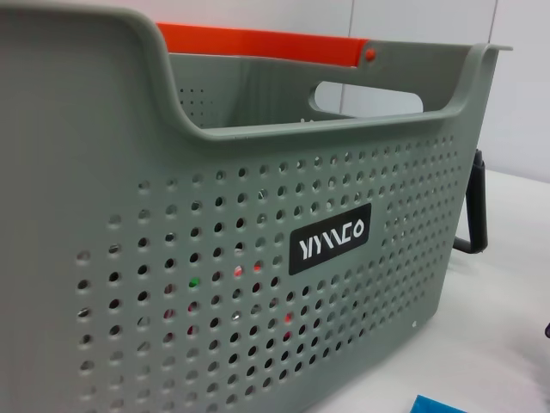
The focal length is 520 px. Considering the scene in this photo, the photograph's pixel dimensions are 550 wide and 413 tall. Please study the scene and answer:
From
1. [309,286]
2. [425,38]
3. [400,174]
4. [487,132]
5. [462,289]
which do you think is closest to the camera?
[309,286]

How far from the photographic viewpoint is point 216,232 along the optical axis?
0.645 ft

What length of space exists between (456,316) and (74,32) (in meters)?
0.344

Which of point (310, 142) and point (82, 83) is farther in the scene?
point (310, 142)

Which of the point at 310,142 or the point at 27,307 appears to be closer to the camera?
the point at 27,307

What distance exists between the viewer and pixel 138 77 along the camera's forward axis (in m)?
0.157

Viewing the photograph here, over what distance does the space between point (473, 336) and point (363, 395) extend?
4.53 inches

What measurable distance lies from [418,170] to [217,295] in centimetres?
14.1

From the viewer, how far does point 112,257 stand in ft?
0.564

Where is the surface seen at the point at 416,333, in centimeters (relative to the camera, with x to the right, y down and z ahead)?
(10.3, 8.6, 36.9)

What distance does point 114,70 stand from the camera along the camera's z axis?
15.2cm

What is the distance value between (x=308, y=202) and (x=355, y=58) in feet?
0.817

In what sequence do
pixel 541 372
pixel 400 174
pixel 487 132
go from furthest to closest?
pixel 487 132 > pixel 541 372 > pixel 400 174

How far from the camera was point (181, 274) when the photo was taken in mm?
192

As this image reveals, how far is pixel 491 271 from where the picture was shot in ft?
1.577

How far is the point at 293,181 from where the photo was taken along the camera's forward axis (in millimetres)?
216

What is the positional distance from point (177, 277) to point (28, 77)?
85mm

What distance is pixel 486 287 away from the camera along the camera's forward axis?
448mm

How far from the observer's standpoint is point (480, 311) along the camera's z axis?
1.334ft

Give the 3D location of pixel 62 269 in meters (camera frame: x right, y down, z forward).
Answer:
(-0.064, 0.018, 0.162)

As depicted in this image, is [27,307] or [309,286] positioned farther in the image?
[309,286]

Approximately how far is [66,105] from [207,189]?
0.058 meters

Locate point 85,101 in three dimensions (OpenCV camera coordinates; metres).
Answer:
(-0.052, -0.031, 0.150)
